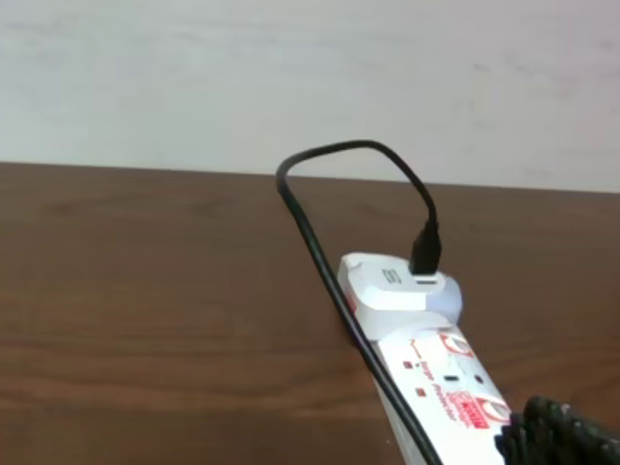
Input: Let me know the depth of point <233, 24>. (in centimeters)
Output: 54.6
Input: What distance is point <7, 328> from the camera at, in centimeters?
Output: 34.6
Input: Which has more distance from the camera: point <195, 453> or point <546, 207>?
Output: point <546, 207>
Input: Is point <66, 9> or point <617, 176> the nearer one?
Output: point <66, 9>
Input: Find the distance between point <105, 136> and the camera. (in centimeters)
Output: 57.5
